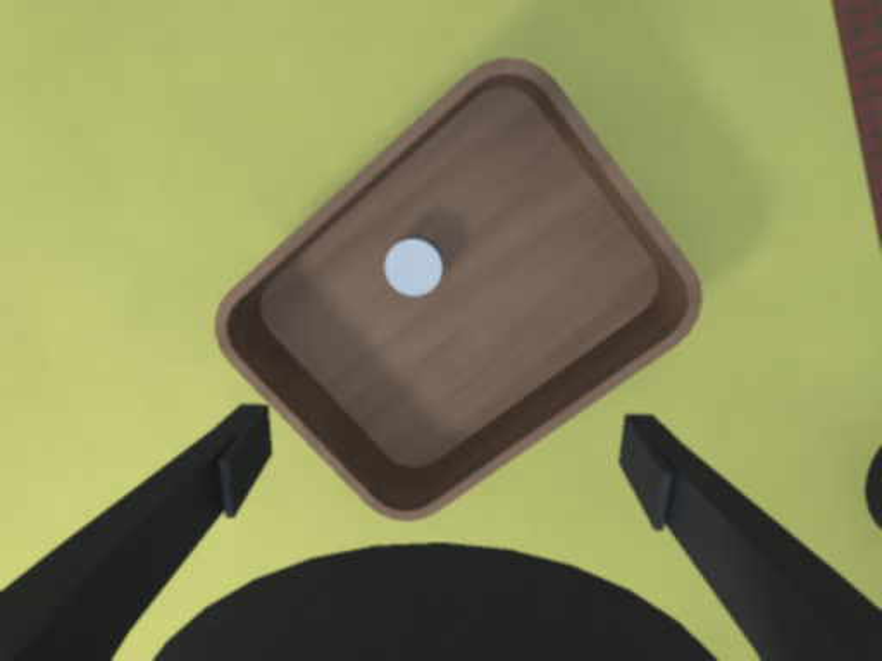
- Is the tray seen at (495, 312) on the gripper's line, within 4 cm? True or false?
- true
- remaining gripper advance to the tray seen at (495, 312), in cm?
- 11.8 cm
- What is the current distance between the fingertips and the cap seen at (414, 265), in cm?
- 10.9 cm
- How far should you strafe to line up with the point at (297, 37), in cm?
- left by 6.7 cm
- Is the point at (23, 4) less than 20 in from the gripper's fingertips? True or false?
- true
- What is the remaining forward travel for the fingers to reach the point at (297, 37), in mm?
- 128 mm
